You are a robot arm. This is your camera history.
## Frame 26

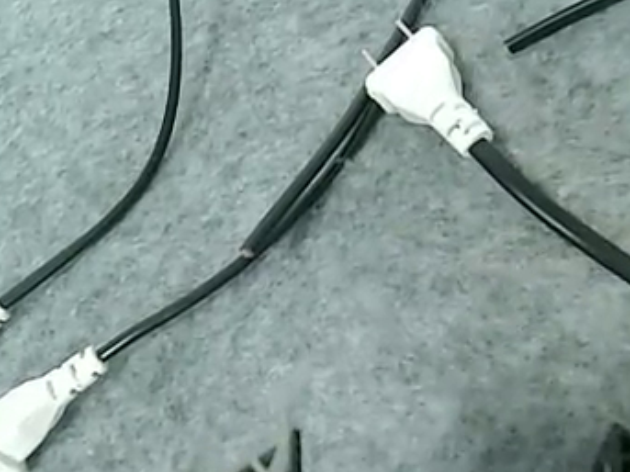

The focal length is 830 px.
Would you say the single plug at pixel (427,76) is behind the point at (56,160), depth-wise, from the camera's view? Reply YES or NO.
NO
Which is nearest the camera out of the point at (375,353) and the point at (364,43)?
The nearer one is the point at (375,353).
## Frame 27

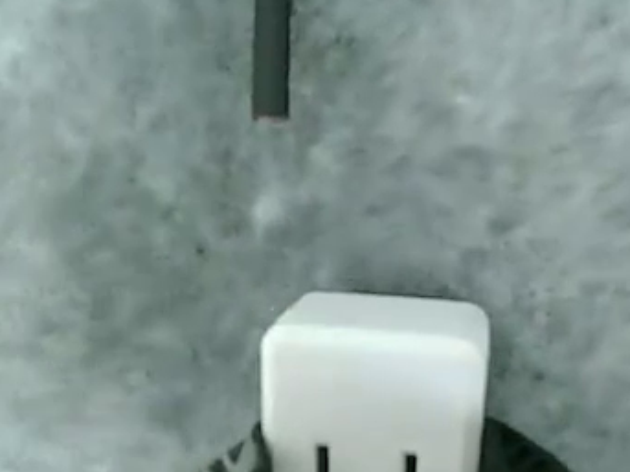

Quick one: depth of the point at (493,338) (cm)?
Maybe 12.5 centimetres.
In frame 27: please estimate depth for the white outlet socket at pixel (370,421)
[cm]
Maybe 10.7 centimetres.
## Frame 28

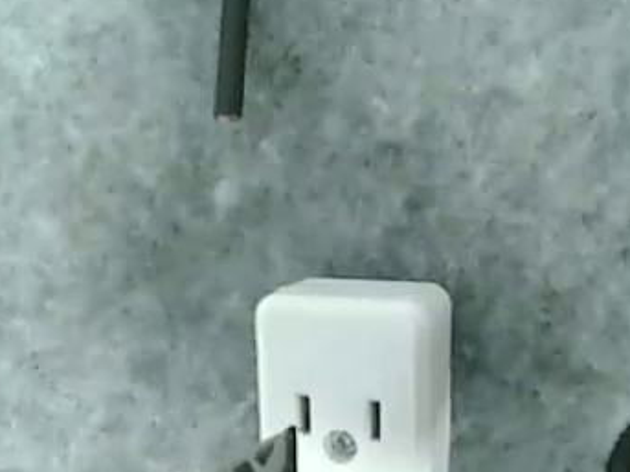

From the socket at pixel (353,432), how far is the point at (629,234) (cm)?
~5.8 centimetres
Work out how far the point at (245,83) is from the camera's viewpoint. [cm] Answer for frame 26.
Close to 26.7 centimetres.
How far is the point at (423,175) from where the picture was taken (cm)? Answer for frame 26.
21.7 centimetres.
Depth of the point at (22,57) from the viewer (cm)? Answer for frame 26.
It's about 32.8 centimetres away.
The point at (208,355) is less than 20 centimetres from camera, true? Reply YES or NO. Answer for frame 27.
YES
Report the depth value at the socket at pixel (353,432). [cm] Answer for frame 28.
Roughly 13.0 centimetres from the viewpoint.
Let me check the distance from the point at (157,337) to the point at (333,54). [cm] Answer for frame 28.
Around 6.4 centimetres.
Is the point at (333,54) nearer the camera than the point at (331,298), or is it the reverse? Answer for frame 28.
The point at (331,298) is in front.
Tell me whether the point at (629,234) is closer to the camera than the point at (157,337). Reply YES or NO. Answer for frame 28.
YES
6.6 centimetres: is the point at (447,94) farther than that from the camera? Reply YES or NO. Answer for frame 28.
YES
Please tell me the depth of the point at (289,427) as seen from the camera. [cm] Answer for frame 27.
It's roughly 11.1 centimetres from the lens.
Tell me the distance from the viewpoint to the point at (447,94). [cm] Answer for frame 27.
It's about 12.2 centimetres away.
